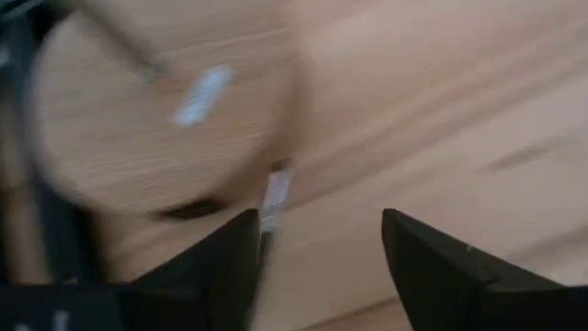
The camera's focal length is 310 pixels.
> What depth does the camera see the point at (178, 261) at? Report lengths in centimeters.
About 6.9 cm.
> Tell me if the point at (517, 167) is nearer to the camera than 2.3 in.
No.
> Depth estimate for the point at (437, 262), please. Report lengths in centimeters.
About 7.1 cm.
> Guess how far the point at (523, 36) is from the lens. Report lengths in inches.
About 6.1 in.
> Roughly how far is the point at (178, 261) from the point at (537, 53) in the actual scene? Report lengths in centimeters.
About 18.3 cm.
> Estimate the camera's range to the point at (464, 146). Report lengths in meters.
About 0.147 m.
